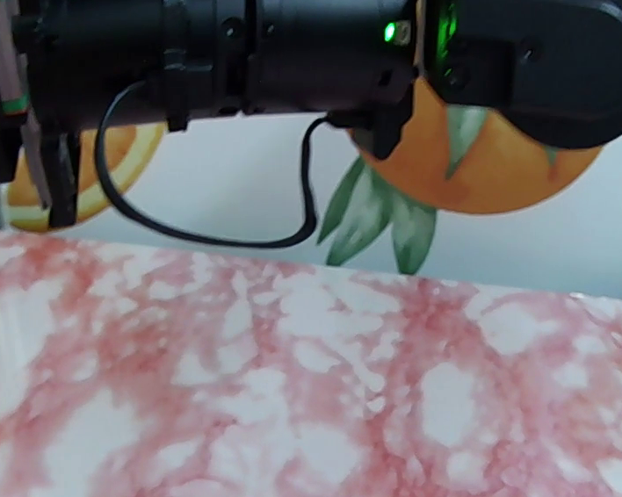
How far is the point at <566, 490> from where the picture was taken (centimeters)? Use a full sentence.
The camera is separated from the point at <566, 490> by 29.0 cm.
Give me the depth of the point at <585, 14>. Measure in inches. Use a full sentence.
In camera coordinates, the point at <585, 14> has a depth of 5.0 in.
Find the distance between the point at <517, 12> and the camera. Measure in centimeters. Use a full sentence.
In this image, the depth of the point at <517, 12> is roughly 13.0 cm.
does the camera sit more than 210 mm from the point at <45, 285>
Yes
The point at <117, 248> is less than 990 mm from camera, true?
Yes
